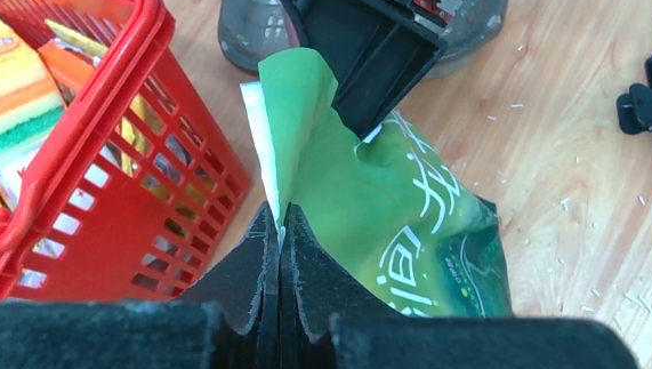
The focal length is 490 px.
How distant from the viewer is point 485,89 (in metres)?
0.442

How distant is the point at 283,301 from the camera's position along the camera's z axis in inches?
3.30

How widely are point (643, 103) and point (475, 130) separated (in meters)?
0.122

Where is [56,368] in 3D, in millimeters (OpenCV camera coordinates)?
(-17, 12, 31)

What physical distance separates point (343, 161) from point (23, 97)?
0.954 feet

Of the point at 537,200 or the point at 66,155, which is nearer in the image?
the point at 66,155

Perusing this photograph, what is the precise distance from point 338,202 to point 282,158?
0.048 metres

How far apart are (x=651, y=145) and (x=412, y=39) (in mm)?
278

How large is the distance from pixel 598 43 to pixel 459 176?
0.166m

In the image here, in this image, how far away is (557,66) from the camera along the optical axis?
17.07 inches

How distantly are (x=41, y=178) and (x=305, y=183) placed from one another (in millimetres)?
139

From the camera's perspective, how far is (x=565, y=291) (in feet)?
1.228

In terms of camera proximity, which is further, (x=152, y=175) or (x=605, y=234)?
(x=605, y=234)

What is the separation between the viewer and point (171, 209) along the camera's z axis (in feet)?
1.140

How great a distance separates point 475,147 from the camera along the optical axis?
427 mm

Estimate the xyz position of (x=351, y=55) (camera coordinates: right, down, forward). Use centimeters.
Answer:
(1.1, -5.7, 21.8)

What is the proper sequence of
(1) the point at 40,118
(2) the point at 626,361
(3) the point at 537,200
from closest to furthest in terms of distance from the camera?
1. (2) the point at 626,361
2. (1) the point at 40,118
3. (3) the point at 537,200

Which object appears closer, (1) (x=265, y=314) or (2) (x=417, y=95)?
(1) (x=265, y=314)

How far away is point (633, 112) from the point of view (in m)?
0.391

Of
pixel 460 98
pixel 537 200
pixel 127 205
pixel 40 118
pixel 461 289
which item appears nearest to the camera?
pixel 461 289

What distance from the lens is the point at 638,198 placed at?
384 mm

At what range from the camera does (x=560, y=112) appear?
41.9 centimetres

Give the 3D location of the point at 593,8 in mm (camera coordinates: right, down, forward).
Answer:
(234, -155, 444)
